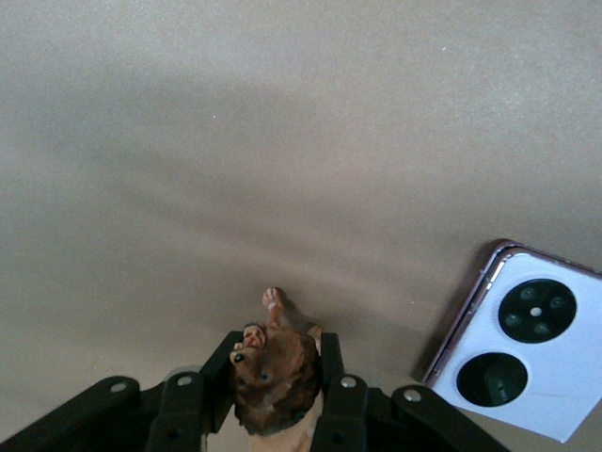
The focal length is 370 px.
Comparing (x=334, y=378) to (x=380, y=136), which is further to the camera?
(x=380, y=136)

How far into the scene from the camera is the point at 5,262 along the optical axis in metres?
0.19

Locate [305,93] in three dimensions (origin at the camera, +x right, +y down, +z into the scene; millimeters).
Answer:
(1, -55, 148)

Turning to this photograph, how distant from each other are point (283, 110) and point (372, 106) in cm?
3.6

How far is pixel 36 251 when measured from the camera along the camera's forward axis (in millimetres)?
186

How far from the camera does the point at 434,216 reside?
6.21 inches

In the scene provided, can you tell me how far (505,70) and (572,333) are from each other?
11.3 cm

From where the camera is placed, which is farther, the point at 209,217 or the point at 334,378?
the point at 209,217

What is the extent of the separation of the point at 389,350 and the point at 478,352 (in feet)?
0.13

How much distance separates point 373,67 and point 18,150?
166mm

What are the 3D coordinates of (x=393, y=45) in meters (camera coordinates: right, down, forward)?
(0.034, -0.071, 0.139)

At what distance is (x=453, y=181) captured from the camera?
0.15m

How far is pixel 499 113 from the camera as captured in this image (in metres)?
0.14

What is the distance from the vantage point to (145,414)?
4.28 inches

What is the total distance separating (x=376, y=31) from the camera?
0.453 ft

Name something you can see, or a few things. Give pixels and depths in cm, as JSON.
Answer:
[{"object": "lion statue", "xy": [275, 372], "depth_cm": 12.0}]

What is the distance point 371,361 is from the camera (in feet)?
0.60

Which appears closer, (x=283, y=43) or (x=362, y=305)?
(x=283, y=43)
